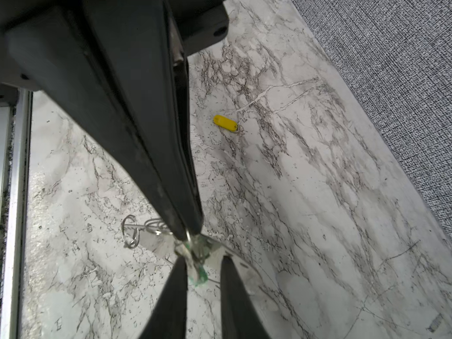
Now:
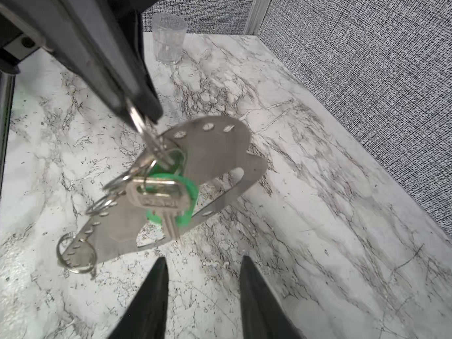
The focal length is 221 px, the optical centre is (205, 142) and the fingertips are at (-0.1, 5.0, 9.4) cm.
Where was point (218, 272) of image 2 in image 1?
[222, 242]
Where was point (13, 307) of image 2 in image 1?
[46, 251]
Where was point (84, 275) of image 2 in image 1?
[104, 231]
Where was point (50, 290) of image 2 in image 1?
[76, 241]
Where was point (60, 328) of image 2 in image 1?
[85, 273]
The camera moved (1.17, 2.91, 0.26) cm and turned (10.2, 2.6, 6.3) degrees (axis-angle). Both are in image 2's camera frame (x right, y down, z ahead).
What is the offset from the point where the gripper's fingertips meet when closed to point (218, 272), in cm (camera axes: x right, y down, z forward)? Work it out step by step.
Match in image 1: (222, 242)
Lens distortion: small, but non-square pixels can throw off triangulation
Estimated depth ≈ 29.3 cm
Right of the camera ≈ 1.8 cm
Down from the camera ≈ 16.1 cm
From the fingertips = (right, down, depth) - fingertips = (1.8, 16.1, 29.3) - (-0.1, 5.0, 9.4) = (1.9, 11.1, 19.9) cm
Between the fingers? no
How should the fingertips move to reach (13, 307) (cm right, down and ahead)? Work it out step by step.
Match in image 1: (46, 251)
Lens distortion: small
Without the rotation = (46, 251) rotated by (-10.2, -2.6, -6.3) degrees = (26, 332)
Parallax in y = 332 - 307 = 25 px
Pixels from centre = 332 - 142 = 190 px
Depth = (focal length * move down - pixels from centre * move ahead) / parallax = (221 * 2.91 - 190 * 0.26) / 25 = (643.11 - 49.4) / 25 = 593.71 / 25 = 23.7 cm
Right of the camera ≈ -20.5 cm
Down from the camera ≈ 16.6 cm
From the fingertips = (right, down, depth) - fingertips = (-20.5, 16.6, 23.7) - (-0.1, 5.0, 9.4) = (-20.4, 11.6, 14.3) cm
Between the fingers? no
